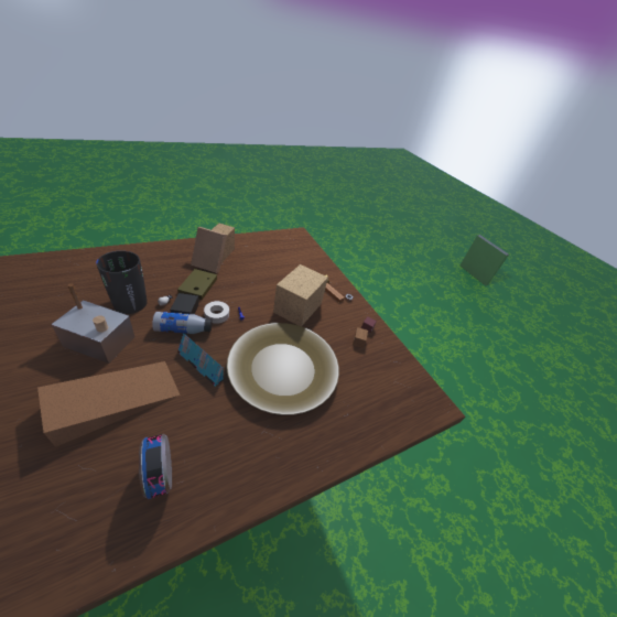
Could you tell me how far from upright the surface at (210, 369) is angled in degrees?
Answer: Approx. 24°.
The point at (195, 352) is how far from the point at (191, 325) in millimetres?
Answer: Approx. 73 mm.
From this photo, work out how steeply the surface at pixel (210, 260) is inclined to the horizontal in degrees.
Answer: Approx. 62°.
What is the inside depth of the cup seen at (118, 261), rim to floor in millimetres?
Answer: Approx. 120 mm.
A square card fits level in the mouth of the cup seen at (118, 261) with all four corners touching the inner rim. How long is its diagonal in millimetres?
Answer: Approx. 78 mm.
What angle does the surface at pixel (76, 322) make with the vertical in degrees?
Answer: Approx. 90°.
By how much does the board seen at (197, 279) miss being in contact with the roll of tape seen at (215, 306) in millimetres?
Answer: Approx. 38 mm.
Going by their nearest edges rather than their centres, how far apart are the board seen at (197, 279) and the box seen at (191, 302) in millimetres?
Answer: Approx. 18 mm.
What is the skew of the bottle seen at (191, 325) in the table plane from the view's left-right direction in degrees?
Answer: Approx. 3°.
